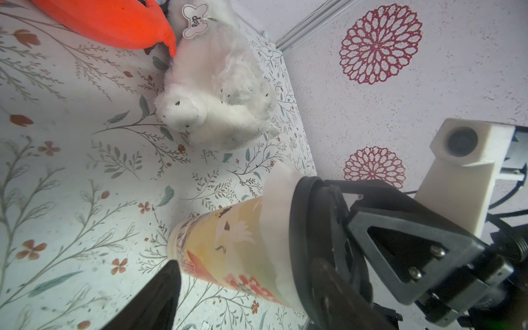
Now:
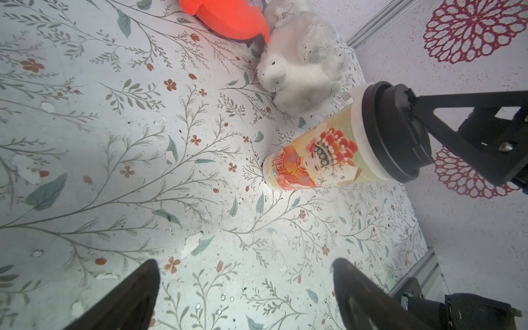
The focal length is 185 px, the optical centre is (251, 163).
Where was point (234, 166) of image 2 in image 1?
[123, 261]
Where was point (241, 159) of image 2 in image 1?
[135, 245]
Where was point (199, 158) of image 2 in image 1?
[42, 283]
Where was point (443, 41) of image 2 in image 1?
[354, 61]
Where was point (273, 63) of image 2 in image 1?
[177, 102]
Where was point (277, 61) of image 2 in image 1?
[184, 99]
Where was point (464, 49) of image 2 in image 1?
[367, 72]
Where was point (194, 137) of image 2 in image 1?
[27, 245]
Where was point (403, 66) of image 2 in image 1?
[323, 78]
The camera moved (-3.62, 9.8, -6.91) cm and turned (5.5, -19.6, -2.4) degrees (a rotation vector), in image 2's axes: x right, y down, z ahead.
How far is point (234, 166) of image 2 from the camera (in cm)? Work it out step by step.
Same point in image 1: (123, 261)
Lens distortion: small, but non-square pixels can throw off triangulation
Estimated depth ≈ 26.8 cm
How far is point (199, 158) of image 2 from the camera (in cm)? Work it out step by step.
Same point in image 1: (42, 283)
Lens distortion: small, but non-square pixels can throw off triangulation
Estimated depth ≈ 24.2 cm
